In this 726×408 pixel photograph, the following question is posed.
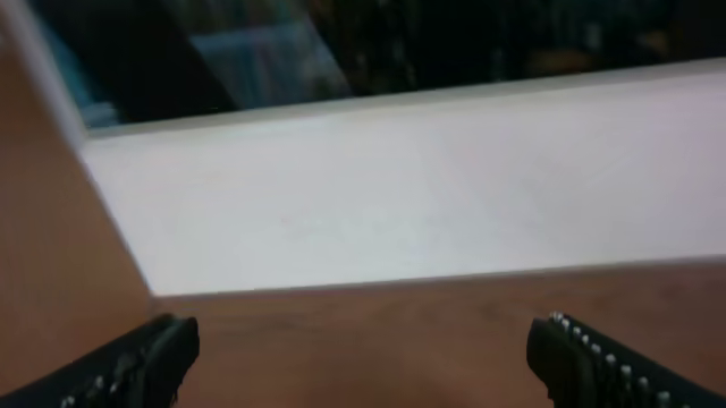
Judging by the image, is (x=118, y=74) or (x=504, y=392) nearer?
(x=504, y=392)

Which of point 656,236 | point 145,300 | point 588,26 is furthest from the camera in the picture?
point 145,300

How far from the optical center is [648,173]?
25.49 inches

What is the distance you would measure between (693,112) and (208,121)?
820 mm

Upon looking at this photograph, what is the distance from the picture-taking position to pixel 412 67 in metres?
0.622

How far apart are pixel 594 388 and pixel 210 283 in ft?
2.728

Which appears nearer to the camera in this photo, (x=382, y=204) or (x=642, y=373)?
(x=642, y=373)

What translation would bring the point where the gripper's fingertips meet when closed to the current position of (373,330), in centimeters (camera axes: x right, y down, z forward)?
(1.6, 19.9, 58.6)

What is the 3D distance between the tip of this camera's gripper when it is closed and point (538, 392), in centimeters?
56.8

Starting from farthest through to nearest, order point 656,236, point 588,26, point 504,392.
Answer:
point 656,236 → point 588,26 → point 504,392

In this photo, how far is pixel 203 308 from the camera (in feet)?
2.573

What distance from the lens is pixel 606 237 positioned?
2.320 feet

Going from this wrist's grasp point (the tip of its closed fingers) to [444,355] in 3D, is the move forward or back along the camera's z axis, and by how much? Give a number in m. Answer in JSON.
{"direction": "forward", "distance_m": 0.520}

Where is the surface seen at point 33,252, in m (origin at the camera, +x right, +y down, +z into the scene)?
(-0.516, 0.074, 0.566)

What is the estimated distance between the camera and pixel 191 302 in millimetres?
808

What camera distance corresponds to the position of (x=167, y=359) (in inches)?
3.35

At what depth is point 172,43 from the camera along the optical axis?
612mm

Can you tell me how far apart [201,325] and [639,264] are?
2.928 ft

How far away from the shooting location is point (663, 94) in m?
0.590

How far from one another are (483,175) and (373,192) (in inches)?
7.85

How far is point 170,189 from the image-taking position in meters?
0.695

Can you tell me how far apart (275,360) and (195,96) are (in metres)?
0.487

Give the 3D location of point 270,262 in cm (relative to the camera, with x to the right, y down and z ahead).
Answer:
(-19.7, 12.0, 76.4)

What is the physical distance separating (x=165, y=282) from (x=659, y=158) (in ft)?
3.279

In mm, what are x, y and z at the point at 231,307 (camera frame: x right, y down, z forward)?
(-283, 219, 778)

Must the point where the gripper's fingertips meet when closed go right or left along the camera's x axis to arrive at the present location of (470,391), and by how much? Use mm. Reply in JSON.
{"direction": "right", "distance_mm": 159}

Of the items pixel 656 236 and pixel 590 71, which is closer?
pixel 590 71
